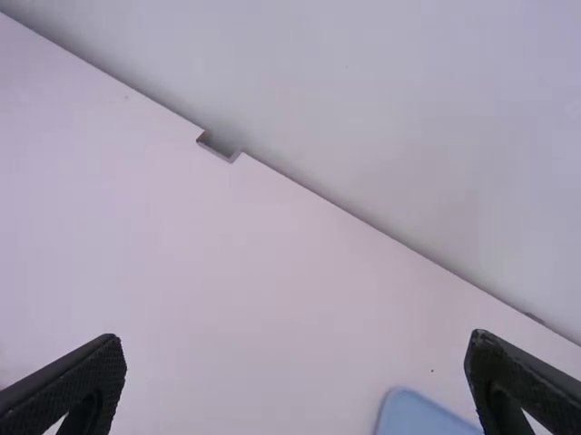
> Fingertips to the blue tray seen at 418,416, what's the distance, in cm?
roughly 41.2cm
